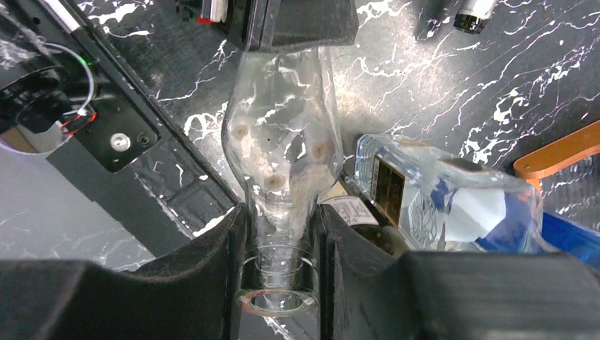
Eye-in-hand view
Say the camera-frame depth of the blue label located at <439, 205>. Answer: Around 0.19 meters
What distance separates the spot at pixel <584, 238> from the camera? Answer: Around 0.21 meters
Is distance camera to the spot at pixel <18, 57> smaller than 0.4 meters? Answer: Yes
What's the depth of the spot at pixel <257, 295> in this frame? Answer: Around 0.12 meters
